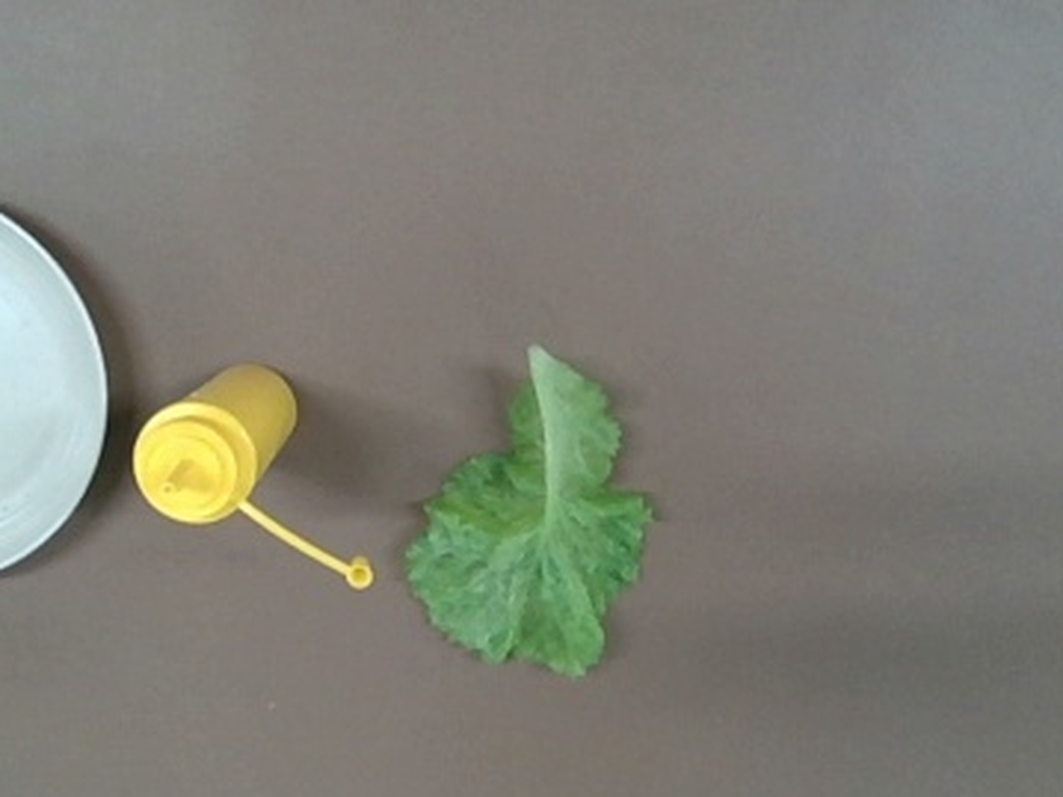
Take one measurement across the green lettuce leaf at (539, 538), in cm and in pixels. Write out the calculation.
True size: about 13.9 cm
Endpoints: (471, 648), (614, 420)
Apparent size = sqrt((614 - 471)^2 + (648 - 420)^2) = 269 px
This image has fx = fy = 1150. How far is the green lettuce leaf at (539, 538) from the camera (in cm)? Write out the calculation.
Depth = focal length * true size / apparent size = 1150 * 13.9 / 269 = 59.4 cm
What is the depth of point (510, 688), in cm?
60.7
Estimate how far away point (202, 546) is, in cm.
59.3
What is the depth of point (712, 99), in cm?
54.9
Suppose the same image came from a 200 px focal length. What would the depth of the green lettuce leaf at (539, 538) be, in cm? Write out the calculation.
Depth = focal length * true size / apparent size = 200 * 13.9 / 269 = 10.3 cm
